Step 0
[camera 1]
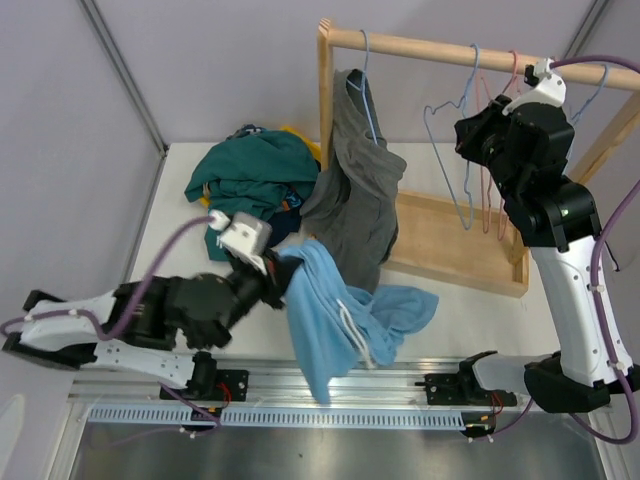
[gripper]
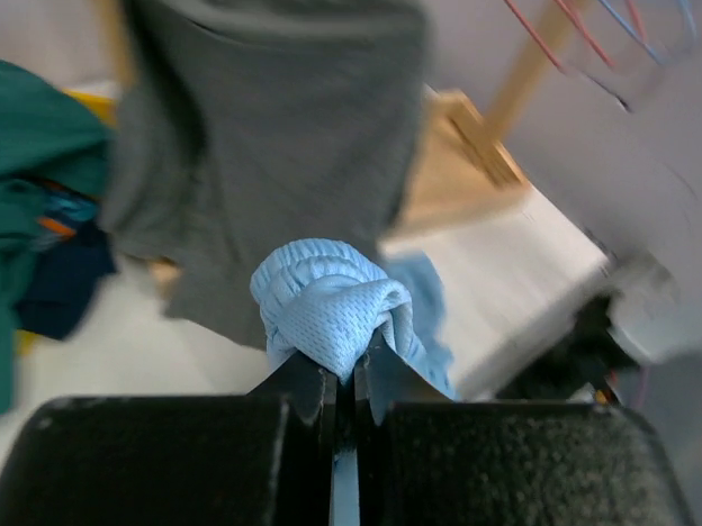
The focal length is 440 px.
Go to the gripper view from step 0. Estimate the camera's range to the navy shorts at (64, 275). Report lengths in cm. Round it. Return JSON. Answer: {"value_cm": 46}
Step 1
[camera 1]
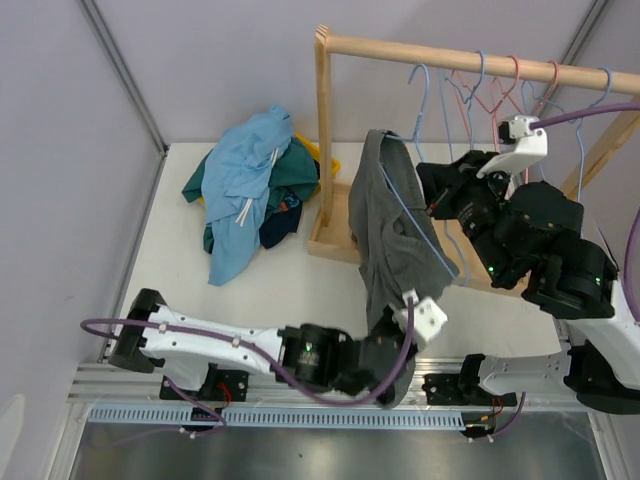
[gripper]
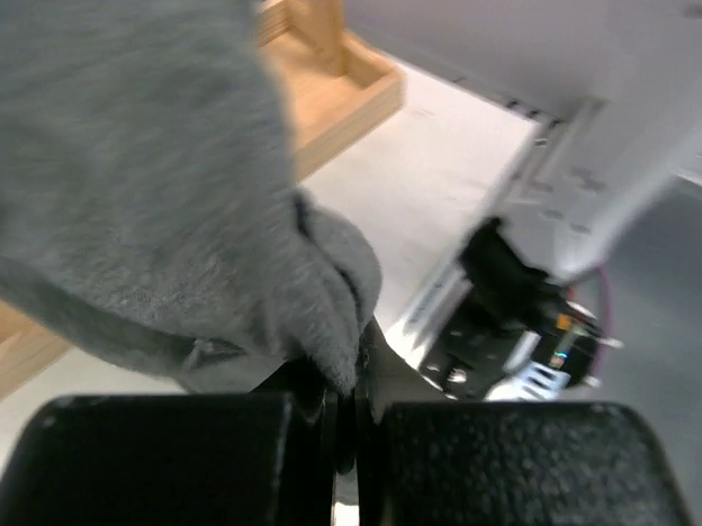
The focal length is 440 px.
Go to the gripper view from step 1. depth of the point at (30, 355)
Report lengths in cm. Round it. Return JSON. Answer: {"value_cm": 42}
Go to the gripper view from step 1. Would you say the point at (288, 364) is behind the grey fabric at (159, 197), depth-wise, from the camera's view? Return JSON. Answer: {"value": false}
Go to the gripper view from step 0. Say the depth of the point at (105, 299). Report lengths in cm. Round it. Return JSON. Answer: {"value_cm": 53}
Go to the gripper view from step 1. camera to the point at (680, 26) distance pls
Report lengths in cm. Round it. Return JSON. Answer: {"value_cm": 18}
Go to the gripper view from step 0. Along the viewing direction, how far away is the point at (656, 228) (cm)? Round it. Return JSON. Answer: {"value_cm": 70}
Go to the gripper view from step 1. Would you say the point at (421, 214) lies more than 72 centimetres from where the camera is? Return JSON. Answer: {"value": false}
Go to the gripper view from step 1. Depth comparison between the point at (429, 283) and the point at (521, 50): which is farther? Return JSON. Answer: {"value": "point at (521, 50)"}
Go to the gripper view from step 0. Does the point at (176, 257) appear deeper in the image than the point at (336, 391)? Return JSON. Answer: {"value": true}
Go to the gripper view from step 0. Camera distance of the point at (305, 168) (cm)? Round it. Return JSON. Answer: {"value_cm": 36}
